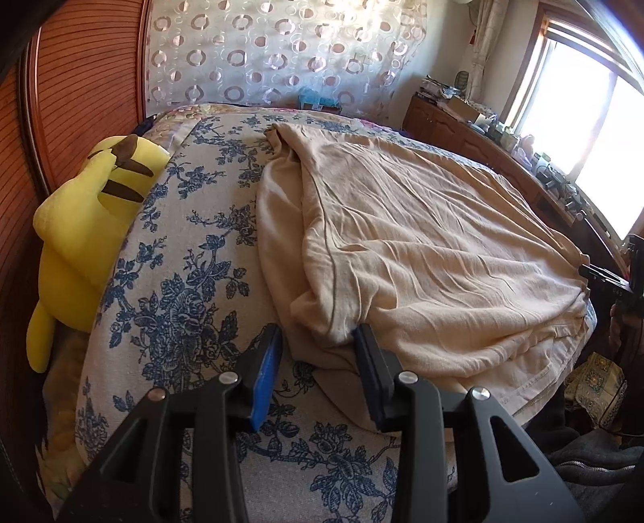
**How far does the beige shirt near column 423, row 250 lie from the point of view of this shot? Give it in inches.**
roughly 6.5 in

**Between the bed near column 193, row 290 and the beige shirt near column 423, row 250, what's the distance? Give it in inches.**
roughly 6.1 in

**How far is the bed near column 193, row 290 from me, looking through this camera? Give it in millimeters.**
roughly 132 mm

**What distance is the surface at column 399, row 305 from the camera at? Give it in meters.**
roughly 0.131 m

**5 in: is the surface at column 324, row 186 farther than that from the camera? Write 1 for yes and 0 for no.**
1

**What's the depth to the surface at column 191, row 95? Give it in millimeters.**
roughly 1397 mm

